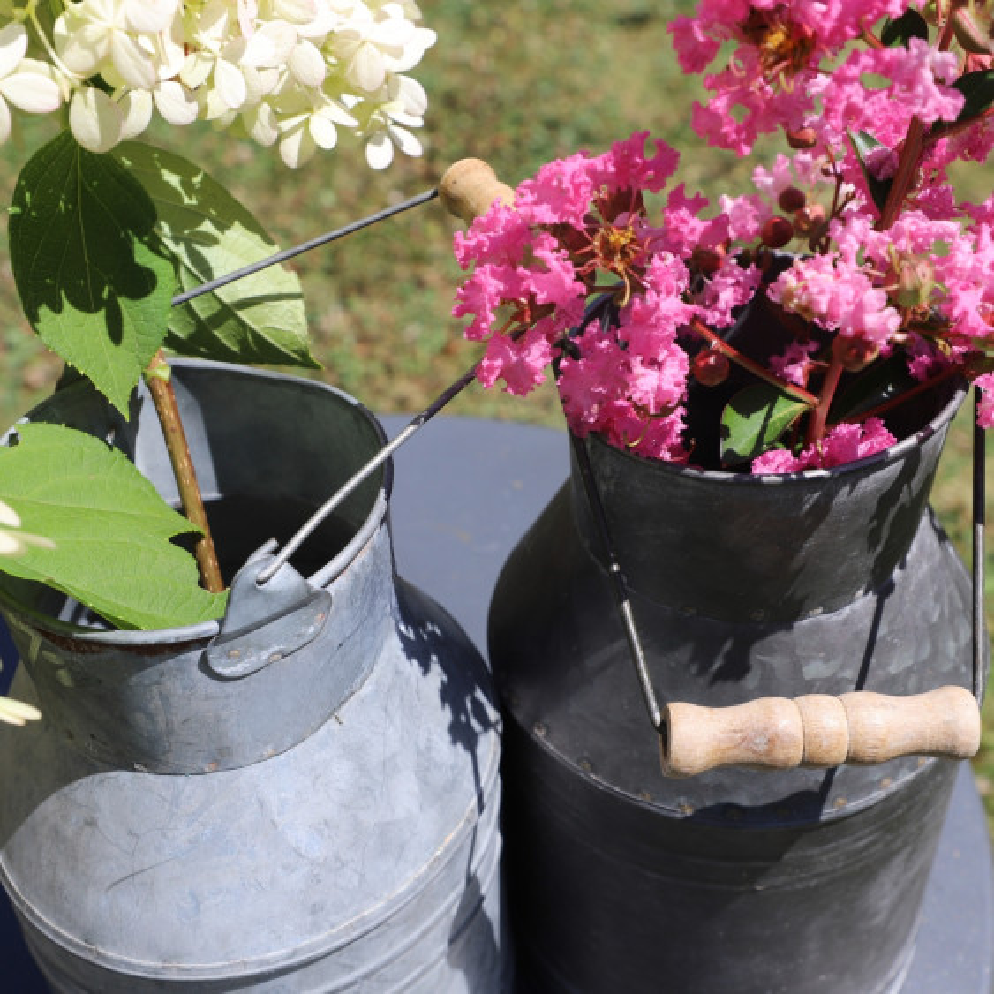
Q1. Depth reading at the dark metal milk can seen at (722, 645)? Use a full sentence.
A1. Measured from the camera, the dark metal milk can seen at (722, 645) is 0.633 m away.

Q2. Please compute the straight-line distance between point (814, 574) and the dark metal milk can seen at (722, 645). Use a full sentence.
A2. Measured point to point, point (814, 574) and the dark metal milk can seen at (722, 645) are 0.039 m apart.

Q3. Find the depth of the metal bucket rim seen at (807, 475). Use a full sentence.
A3. From where the picture was taken, the metal bucket rim seen at (807, 475) is about 0.576 m away.

Q4. So how far away from us is the green leaf seen at (89, 263) in this picture? Use a full sentence.
A4. The green leaf seen at (89, 263) is at a depth of 0.586 m.

Q5. how much further is point (814, 574) than point (90, 32) from the cam
Use a full sentence.
A5. The extra depth of point (814, 574) over point (90, 32) is 0.109 m.

Q6. The wooden handle grip seen at (820, 730) to the green leaf seen at (89, 263), how far? Reply in plain English.
A6. Straight-line distance, the wooden handle grip seen at (820, 730) to the green leaf seen at (89, 263): 0.262 m.

Q7. Guess how far the wooden handle grip seen at (820, 730) is from the lens. Use a full sentence.
A7. Looking through the camera, the wooden handle grip seen at (820, 730) is about 0.580 m away.

Q8. Estimate how far from the lens point (200, 694) is. Use a full sentence.
A8. The depth of point (200, 694) is 0.591 m.

